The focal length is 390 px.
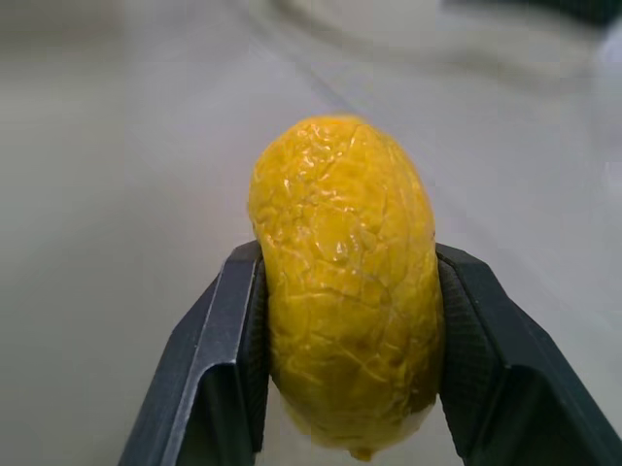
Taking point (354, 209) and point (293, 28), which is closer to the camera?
point (354, 209)

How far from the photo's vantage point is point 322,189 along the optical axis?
73 mm

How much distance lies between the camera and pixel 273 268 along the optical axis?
0.240 feet

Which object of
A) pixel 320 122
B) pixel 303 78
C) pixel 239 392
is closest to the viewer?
pixel 239 392

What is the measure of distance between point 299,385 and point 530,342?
1.50 inches

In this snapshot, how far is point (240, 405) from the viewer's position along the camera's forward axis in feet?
0.201

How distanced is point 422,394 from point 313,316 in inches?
1.00

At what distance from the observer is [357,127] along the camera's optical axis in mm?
83

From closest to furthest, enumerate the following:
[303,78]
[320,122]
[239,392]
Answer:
[239,392]
[320,122]
[303,78]

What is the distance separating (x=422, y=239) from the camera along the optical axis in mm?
74

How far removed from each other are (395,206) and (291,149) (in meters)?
0.026

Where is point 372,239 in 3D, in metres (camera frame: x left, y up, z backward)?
(-0.012, -0.001, -0.067)

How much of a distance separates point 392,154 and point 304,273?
0.108 feet

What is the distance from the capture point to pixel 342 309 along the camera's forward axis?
0.208 ft

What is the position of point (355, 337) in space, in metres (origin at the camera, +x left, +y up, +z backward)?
(-0.008, -0.017, -0.063)

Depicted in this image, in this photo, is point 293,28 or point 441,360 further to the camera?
point 293,28

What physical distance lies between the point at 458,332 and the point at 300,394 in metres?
0.030

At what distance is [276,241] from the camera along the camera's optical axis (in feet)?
0.244

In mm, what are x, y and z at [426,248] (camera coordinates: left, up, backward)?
(-23, -3, -74)

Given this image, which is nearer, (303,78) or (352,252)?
(352,252)

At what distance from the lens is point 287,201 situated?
0.076 metres

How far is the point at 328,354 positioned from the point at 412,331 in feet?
0.051

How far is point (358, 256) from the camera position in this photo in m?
0.066
